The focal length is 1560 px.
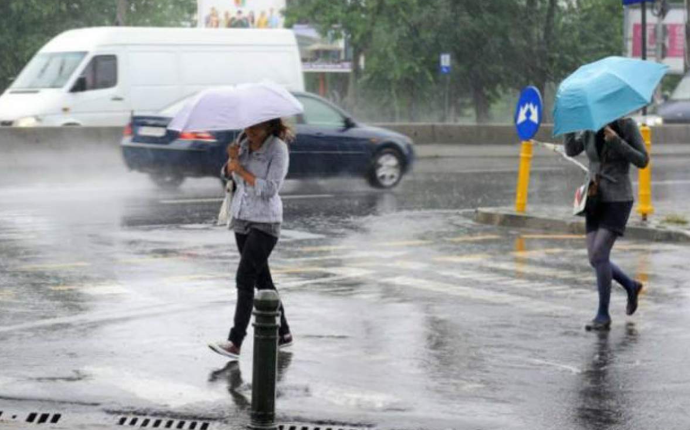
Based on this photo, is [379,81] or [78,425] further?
[379,81]

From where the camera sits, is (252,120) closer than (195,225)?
Yes

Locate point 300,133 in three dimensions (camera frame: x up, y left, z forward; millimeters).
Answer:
(1131, 608, 21592)

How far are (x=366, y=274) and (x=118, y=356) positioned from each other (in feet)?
13.7

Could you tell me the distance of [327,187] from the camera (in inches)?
889

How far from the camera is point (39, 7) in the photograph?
162ft

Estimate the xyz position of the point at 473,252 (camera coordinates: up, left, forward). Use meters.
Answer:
(-0.35, -1.21, 14.66)

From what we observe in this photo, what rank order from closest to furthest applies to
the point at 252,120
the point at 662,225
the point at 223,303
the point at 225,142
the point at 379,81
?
the point at 252,120
the point at 223,303
the point at 662,225
the point at 225,142
the point at 379,81

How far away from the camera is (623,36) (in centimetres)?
4786

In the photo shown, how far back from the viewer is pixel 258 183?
895cm

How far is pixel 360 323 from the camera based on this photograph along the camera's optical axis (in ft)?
34.0

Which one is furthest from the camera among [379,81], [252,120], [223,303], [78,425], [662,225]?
[379,81]

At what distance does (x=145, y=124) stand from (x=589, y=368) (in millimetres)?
13470

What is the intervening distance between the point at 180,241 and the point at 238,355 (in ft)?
20.9

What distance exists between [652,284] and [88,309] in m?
4.57

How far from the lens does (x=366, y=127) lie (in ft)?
74.1

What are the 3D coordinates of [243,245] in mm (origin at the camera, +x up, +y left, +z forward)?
(-180, 591, 9155)

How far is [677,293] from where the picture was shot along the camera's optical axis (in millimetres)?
11989

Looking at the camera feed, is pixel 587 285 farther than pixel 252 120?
Yes

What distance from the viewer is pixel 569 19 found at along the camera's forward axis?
5198cm

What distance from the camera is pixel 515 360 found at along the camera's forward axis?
29.9 feet

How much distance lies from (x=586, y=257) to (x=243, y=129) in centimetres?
597

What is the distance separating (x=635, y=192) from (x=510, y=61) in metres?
24.7
